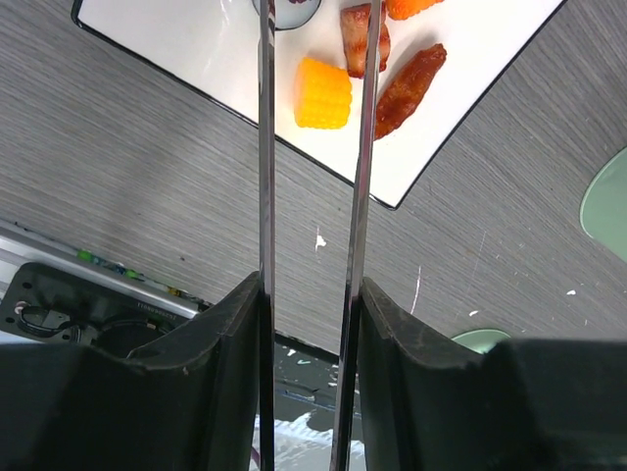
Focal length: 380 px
In this image, is the spot at pixel (x=176, y=319) over 0.58 m away from the camera?
A. Yes
B. No
B
In this image, is the spot at pixel (x=575, y=87) over 0.5 m away from the camera?
A. No
B. Yes
A
In this image, is the spot at pixel (x=561, y=226) over 0.1 m away from the camera?
A. Yes
B. No
A
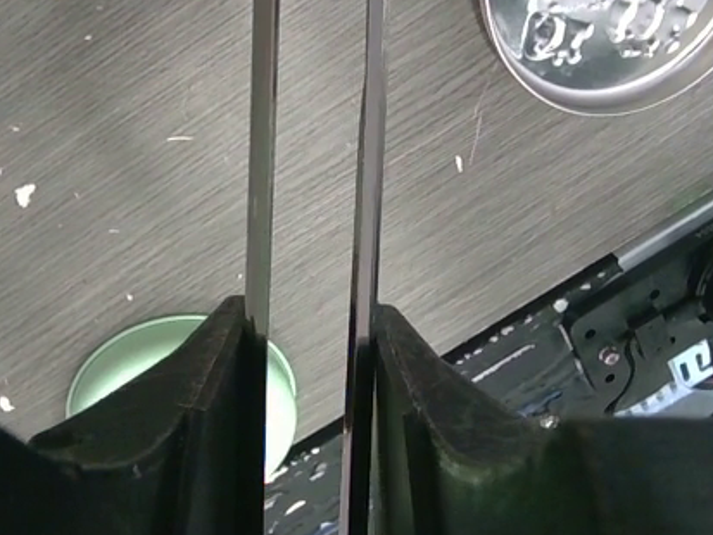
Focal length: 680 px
In this image, is the spot at pixel (x=116, y=54) over 0.1 m away from the camera?
A. No
B. Yes
B
In this image, is the spot at pixel (x=304, y=247) over 0.45 m away from the camera?
A. No
B. Yes
A
In this image, is the spot at pixel (x=145, y=226) over 0.6 m away from the camera?
A. No
B. Yes
A
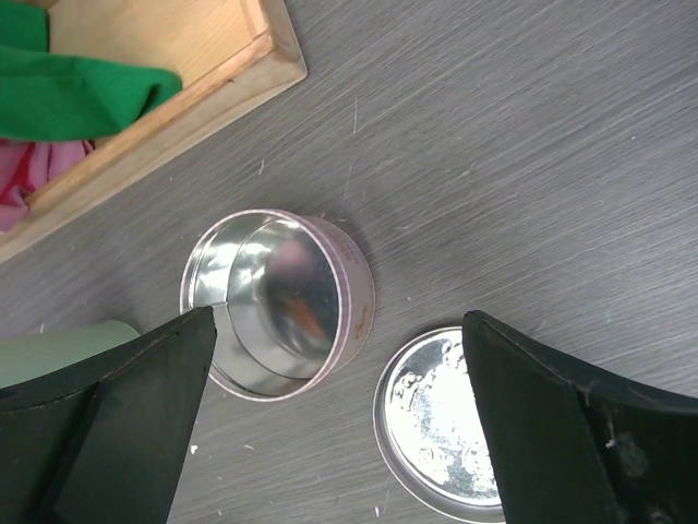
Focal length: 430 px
In this image, is the spot at pixel (x=333, y=226) over 0.2 m away from the camera?
A. No
B. Yes
B
In this image, is the spot at pixel (x=72, y=132) over 0.91 m away from the camera?
A. Yes
B. No
B
In this image, is the spot at pixel (x=532, y=411) over 0.075 m away from the camera?
A. No
B. Yes
B
